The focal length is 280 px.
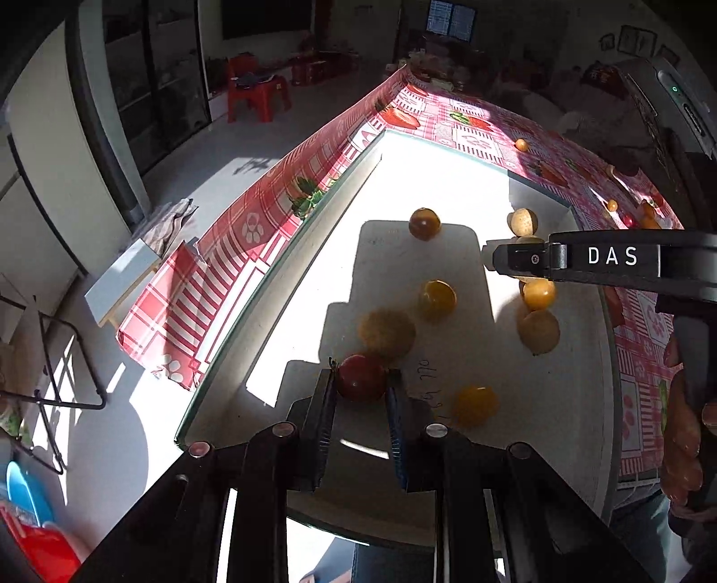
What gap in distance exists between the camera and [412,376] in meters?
0.136

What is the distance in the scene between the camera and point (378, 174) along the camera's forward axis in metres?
0.237

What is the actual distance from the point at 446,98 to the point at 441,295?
1.945ft

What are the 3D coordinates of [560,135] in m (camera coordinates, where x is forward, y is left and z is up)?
(0.510, -0.557, 0.478)

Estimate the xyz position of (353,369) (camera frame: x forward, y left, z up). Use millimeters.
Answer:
(116, 3, -27)

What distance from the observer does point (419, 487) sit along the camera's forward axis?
6.5cm

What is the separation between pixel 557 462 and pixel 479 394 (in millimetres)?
76

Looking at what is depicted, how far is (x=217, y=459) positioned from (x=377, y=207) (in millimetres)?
197

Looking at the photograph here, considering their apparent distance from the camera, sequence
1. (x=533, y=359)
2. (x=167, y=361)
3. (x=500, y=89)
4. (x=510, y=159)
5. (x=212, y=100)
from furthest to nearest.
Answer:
(x=500, y=89)
(x=212, y=100)
(x=510, y=159)
(x=533, y=359)
(x=167, y=361)

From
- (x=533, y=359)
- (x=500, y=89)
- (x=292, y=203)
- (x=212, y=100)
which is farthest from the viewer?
(x=500, y=89)

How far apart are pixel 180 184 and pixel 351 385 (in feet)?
4.968

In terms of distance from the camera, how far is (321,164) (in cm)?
20.7

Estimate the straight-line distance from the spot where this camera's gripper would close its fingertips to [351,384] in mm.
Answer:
18

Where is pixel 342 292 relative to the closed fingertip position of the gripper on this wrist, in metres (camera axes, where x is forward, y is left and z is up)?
(0.031, 0.011, 0.043)

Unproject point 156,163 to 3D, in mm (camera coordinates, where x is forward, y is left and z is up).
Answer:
(1193, 1273, 890)

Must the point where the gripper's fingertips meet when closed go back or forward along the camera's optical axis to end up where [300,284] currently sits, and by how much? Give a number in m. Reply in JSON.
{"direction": "forward", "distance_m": 0.031}

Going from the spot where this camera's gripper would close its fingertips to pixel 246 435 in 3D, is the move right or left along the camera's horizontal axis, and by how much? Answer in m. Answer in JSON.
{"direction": "left", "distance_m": 0.054}

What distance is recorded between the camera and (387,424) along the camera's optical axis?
0.121 m

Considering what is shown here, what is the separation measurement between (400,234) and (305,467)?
16.5 cm

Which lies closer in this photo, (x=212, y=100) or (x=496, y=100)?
(x=212, y=100)

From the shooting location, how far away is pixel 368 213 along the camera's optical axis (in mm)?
203

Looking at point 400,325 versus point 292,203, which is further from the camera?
point 292,203

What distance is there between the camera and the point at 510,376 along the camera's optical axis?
140 mm

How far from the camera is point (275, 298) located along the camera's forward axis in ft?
0.454

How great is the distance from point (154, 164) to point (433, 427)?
191.7 centimetres

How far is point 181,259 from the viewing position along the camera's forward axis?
103 millimetres

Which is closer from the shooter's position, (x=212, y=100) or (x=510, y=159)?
(x=510, y=159)
